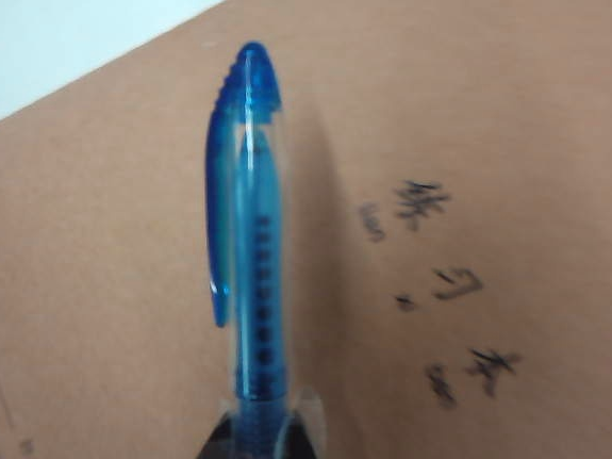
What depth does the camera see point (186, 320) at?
~0.140 metres
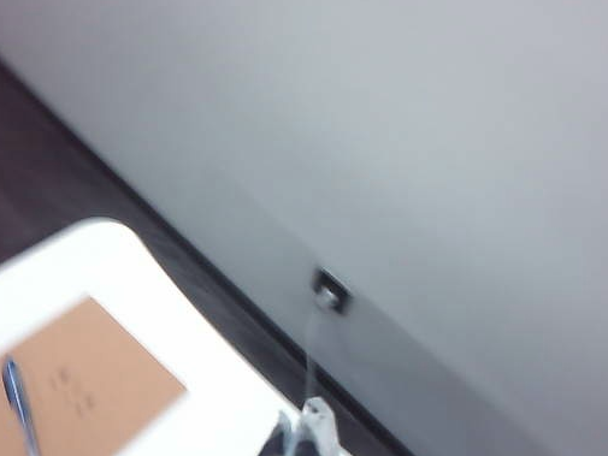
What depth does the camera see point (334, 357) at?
~1.294 metres
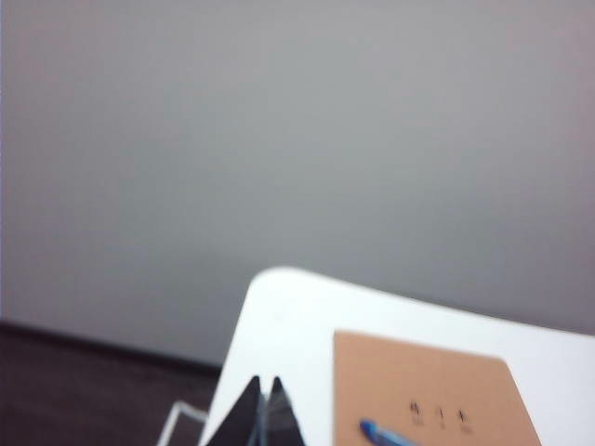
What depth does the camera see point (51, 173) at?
~0.887 metres
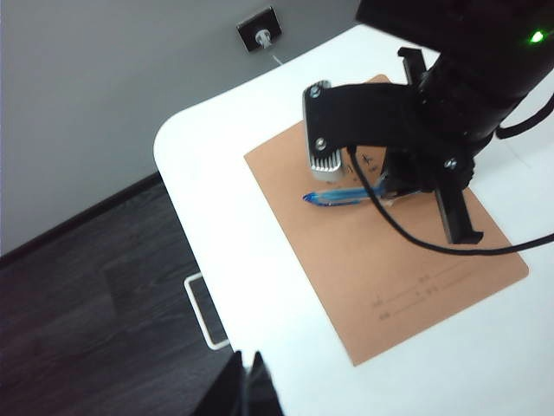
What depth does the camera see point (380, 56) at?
~0.446 metres
